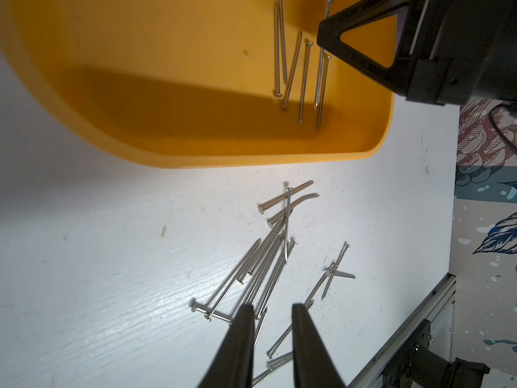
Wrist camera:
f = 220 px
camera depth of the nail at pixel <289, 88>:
0.206 m
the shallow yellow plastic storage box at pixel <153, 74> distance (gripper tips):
0.151 m
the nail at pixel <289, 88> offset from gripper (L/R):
0.013 m to the right
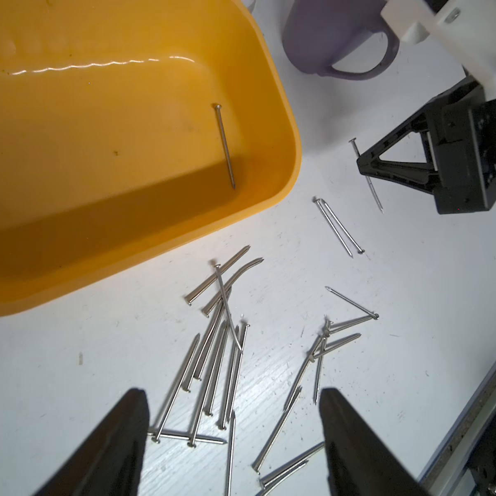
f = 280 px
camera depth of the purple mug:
0.256 m
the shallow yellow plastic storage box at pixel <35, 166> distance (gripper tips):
0.197 m
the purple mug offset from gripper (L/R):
0.085 m to the right
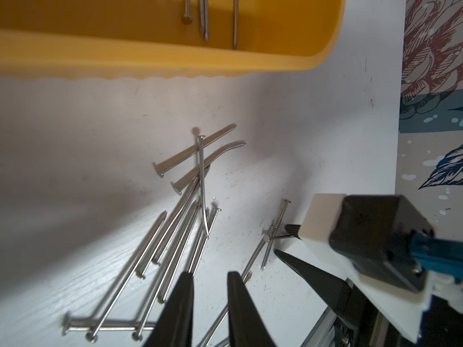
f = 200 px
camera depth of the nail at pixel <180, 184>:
0.136 m
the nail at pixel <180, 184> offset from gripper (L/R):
0.023 m to the left
